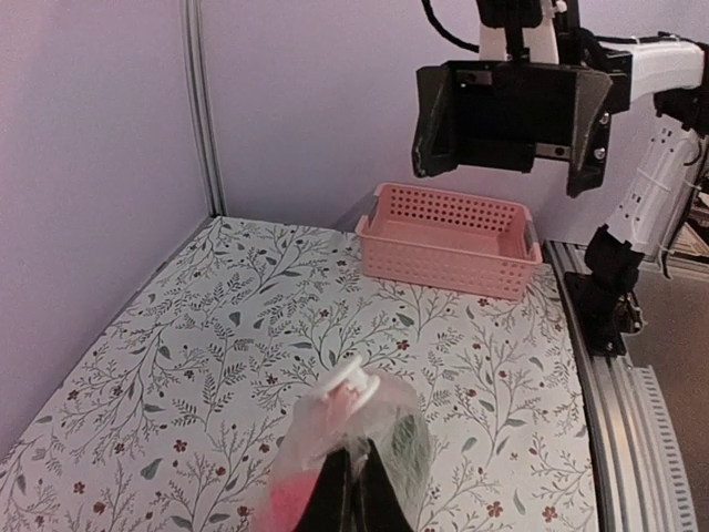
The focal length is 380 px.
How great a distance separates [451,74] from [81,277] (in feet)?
1.83

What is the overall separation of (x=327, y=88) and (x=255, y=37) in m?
0.17

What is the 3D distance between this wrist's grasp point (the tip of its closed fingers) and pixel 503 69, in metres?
0.20

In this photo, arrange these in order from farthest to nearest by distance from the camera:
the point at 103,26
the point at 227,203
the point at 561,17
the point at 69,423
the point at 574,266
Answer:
the point at 227,203 > the point at 574,266 > the point at 103,26 > the point at 69,423 > the point at 561,17

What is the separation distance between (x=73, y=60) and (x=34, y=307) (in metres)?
0.35

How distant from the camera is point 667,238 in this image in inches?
24.23

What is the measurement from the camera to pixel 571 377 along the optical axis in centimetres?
44.3

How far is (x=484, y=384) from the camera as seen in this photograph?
44.6cm

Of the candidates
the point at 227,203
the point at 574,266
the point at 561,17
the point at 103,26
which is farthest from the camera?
the point at 227,203

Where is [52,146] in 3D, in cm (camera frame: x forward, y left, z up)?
(38.4, 40.3, 15.4)

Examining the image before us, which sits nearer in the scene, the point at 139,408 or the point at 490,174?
the point at 139,408

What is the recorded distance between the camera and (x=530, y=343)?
19.59 inches

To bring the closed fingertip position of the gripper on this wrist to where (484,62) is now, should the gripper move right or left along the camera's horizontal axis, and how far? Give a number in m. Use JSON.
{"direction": "right", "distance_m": 0.080}

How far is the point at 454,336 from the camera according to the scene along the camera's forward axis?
515 millimetres

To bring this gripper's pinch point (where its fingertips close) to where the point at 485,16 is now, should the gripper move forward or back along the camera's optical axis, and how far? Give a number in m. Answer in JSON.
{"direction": "forward", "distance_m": 0.076}

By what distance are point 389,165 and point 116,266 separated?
1.744 ft

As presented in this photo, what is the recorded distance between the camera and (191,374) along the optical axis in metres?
0.45

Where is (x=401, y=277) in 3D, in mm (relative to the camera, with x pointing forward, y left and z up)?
(604, -81, -27)

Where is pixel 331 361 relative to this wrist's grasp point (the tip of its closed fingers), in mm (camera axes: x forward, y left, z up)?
(386, 25, -80)

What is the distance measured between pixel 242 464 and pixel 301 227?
0.49 m

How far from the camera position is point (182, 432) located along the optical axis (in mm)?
383

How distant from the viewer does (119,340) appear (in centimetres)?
49.3

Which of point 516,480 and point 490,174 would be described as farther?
point 490,174

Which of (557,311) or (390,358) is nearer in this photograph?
(390,358)

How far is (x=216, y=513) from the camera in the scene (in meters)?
0.31

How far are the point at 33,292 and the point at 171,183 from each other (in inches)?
14.06

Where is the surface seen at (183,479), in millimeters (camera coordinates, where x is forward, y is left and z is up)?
(335, 181, -236)
